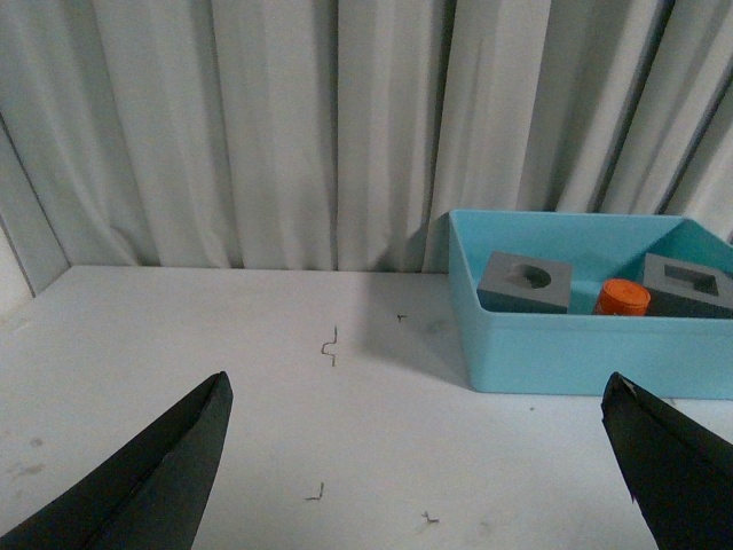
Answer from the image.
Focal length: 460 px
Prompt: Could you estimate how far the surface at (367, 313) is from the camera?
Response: 572 mm

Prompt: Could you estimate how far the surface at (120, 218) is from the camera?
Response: 621 mm

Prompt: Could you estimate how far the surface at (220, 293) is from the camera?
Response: 605 mm

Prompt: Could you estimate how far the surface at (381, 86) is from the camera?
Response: 505 mm

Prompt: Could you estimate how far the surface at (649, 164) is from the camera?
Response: 560 mm

